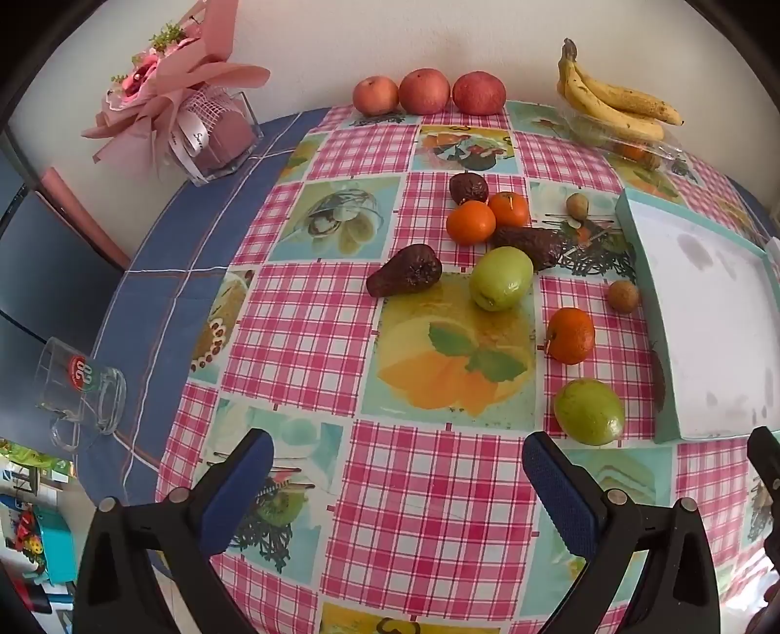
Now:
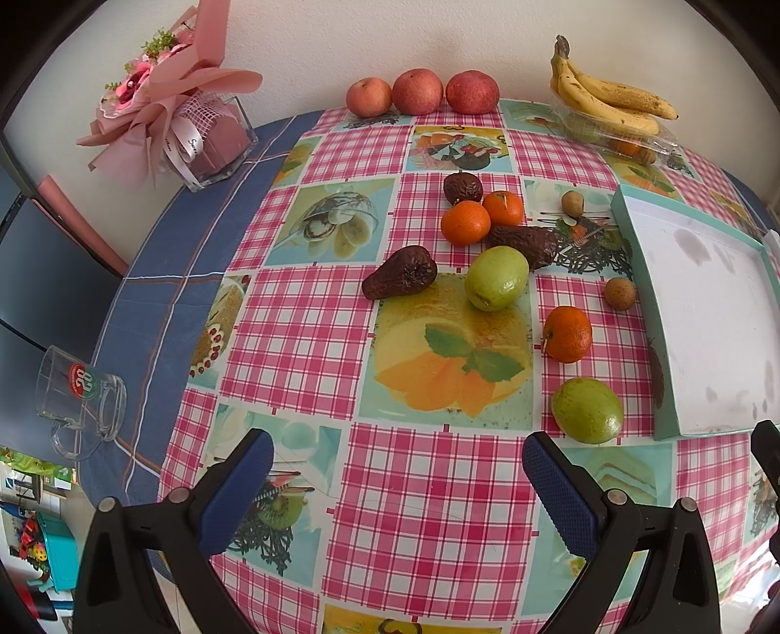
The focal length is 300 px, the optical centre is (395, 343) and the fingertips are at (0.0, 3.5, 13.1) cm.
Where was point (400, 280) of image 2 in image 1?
[404, 278]
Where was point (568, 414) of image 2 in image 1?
[571, 415]
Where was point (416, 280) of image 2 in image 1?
[421, 278]
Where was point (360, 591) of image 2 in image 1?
[358, 589]
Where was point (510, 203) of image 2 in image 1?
[515, 204]
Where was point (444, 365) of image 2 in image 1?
[447, 363]
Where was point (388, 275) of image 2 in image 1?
[393, 273]
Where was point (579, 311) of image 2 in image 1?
[583, 313]
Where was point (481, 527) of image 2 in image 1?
[481, 527]
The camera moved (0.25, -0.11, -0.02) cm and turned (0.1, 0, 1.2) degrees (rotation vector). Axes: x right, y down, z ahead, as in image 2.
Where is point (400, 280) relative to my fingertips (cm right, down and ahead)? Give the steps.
Same point in image 1: (404, 278)
Lens distortion: small
Without the rotation = (404, 278) rotated by (-0.1, 0, -1.2) degrees = (403, 278)
Disparity in x = 403 - 400 = 3 px, too small to triangulate
Depth by eye ≈ 20.2 cm
Right of the camera = (x - centre x) × depth / focal length = (400 - 395) × 20.2 / 300 = 0.3 cm
Down from the camera = (y - centre y) × depth / focal length = (280 - 343) × 20.2 / 300 = -4.2 cm
Offset = (right, down, depth) - fingertips = (0.3, -4.2, 20.2) - (0.0, 3.5, 13.1) = (0.3, -7.7, 7.1) cm
If I closed now, would that point be between the fingertips? no
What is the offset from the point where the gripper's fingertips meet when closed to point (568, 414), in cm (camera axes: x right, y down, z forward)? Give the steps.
Same point in image 1: (571, 415)
Lens distortion: too large to triangulate
Depth by eye ≈ 14.3 cm
Right of the camera ≈ 9.6 cm
Down from the camera ≈ 3.9 cm
Offset = (right, down, depth) - fingertips = (9.6, 3.9, 14.3) - (0.0, 3.5, 13.1) = (9.6, 0.4, 1.2) cm
If I closed now, would that point be between the fingertips? no
